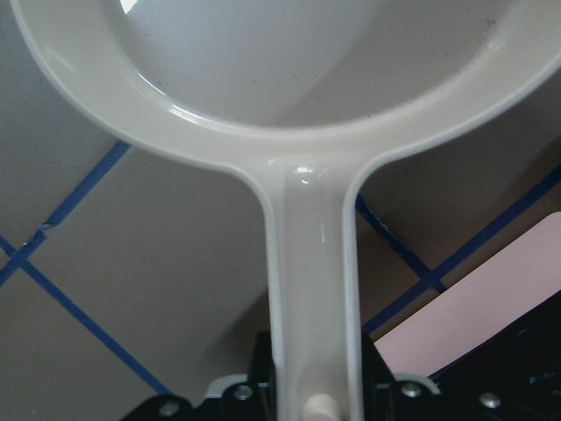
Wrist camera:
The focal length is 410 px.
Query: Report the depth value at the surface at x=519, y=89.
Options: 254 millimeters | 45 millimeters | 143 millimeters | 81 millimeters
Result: 143 millimeters
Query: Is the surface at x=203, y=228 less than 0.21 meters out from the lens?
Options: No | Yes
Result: No
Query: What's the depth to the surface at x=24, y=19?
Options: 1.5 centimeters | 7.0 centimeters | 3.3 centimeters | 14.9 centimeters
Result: 14.9 centimeters
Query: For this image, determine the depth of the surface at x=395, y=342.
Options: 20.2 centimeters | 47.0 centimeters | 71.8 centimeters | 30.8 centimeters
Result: 30.8 centimeters
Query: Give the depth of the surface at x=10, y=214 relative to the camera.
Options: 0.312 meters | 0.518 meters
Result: 0.312 meters
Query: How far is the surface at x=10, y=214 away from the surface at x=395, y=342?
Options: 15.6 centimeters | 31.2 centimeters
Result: 31.2 centimeters
